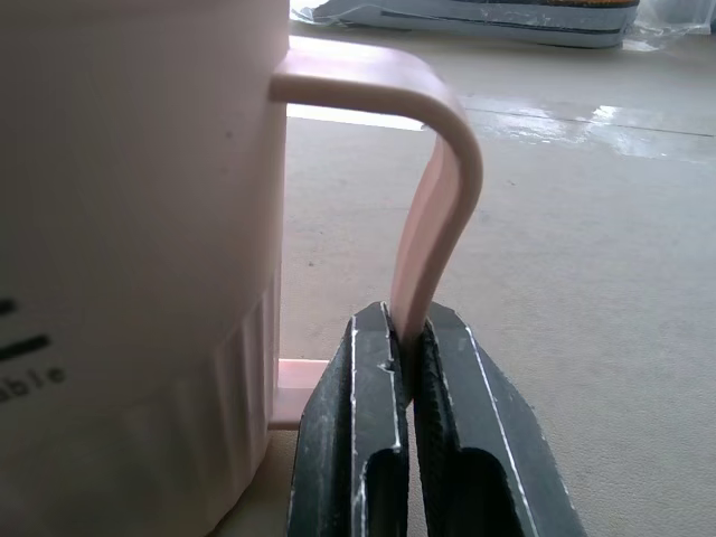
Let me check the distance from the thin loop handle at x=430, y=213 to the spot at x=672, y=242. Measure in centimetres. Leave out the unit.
15.2
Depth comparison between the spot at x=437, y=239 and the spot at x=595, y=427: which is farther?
spot at x=595, y=427
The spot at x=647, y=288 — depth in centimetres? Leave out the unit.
15.0
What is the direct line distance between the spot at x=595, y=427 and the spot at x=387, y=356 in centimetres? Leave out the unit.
7.4
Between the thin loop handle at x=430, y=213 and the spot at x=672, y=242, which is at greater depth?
spot at x=672, y=242
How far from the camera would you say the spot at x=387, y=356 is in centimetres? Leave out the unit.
7.2
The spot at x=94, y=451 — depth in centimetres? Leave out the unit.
6.4
